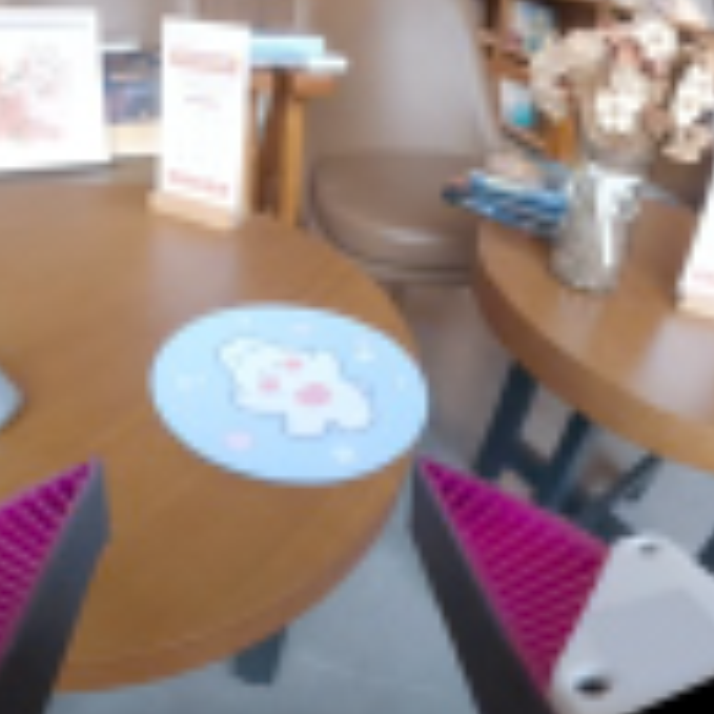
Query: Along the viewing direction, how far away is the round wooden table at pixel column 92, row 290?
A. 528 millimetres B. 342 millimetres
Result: A
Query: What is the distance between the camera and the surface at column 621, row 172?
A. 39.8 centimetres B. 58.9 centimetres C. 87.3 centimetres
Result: B
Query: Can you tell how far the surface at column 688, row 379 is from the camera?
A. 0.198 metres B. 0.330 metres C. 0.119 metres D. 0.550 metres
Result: D
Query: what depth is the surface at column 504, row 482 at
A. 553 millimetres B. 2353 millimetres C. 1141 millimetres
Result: C
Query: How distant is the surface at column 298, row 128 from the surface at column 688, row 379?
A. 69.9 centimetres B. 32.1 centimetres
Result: A
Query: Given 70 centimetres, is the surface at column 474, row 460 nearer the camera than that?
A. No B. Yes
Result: A
